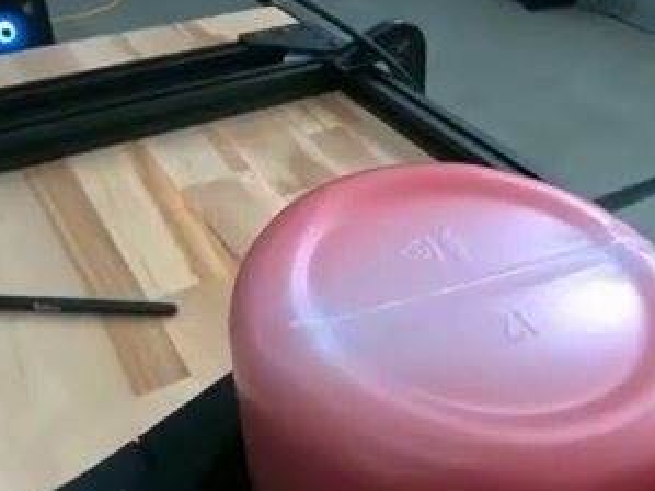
Q1. Has point <533, 93> got more than 5 m of space between it and the camera?
(1) Yes (2) No
A1. (2) No

Q2. Would you say point <588, 483> or point <592, 51> is farther from the camera?
(1) point <588, 483> (2) point <592, 51>
A2. (2) point <592, 51>

Q3. Is point <115, 463> nearer to the point the photo was taken from than point <235, 106>?
(1) No (2) Yes
A3. (2) Yes

Q4. Please tell me the depth of point <215, 426> as seen from the camera.
(1) 0.079 m (2) 0.042 m
A4. (1) 0.079 m

Q5. In this picture, how far from the camera is point <467, 16>?
(1) 3.009 m (2) 5.812 m
A5. (1) 3.009 m

